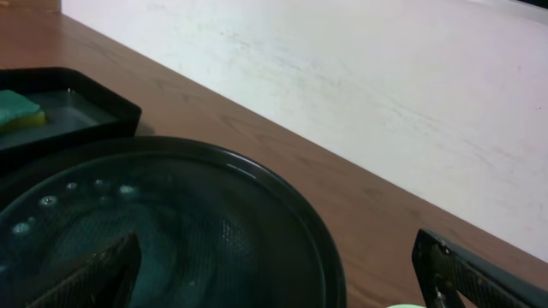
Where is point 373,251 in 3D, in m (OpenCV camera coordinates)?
(0.144, 0.140, 0.390)

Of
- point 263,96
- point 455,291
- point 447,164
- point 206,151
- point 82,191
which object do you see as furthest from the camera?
point 263,96

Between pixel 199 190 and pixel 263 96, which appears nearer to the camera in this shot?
pixel 199 190

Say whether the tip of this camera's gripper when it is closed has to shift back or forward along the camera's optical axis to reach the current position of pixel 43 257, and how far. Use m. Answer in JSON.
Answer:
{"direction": "forward", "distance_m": 0.140}

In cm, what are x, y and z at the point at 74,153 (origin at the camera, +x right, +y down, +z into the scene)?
(-23.9, 0.1, 33.3)

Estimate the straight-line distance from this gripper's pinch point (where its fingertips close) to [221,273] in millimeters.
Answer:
211

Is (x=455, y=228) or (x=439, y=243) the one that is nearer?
(x=439, y=243)

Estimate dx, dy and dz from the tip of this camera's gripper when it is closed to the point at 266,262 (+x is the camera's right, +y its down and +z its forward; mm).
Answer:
(-5, 88, 215)

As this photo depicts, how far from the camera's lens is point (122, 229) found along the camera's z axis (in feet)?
0.933

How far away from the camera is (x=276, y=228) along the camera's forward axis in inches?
14.14

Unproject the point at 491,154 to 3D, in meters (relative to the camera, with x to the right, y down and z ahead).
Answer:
(0.404, 0.003, 0.506)

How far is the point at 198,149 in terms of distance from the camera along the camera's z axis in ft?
1.434

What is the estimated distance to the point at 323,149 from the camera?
63.0cm

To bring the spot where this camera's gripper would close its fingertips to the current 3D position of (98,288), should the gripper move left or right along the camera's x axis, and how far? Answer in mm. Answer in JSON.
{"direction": "left", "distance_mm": 48}

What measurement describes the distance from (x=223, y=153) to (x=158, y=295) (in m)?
0.236

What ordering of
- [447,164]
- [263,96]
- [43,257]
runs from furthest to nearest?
[263,96] > [447,164] > [43,257]

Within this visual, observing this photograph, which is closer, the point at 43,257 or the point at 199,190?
the point at 43,257

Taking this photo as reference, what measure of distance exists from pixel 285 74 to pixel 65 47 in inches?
20.56

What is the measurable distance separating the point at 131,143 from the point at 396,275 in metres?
0.406

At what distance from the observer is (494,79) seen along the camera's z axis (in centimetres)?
47.2

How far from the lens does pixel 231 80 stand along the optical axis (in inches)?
27.14

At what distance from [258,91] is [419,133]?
0.364 meters

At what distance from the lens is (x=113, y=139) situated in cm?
37.6

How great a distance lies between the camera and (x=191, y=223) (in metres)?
0.321

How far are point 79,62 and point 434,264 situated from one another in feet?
2.408

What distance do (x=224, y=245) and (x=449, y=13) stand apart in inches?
20.56

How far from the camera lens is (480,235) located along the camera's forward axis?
0.528 m
